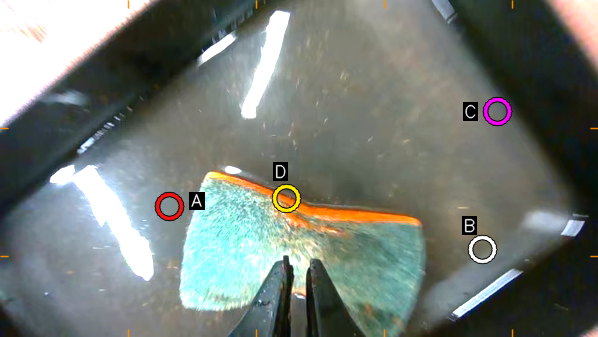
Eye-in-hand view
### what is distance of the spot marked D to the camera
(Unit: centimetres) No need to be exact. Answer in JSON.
{"result_cm": 14}

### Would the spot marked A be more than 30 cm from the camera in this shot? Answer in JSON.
{"result": false}

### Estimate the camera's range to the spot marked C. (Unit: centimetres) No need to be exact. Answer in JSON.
{"result_cm": 14}

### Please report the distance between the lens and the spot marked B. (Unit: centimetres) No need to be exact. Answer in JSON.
{"result_cm": 15}

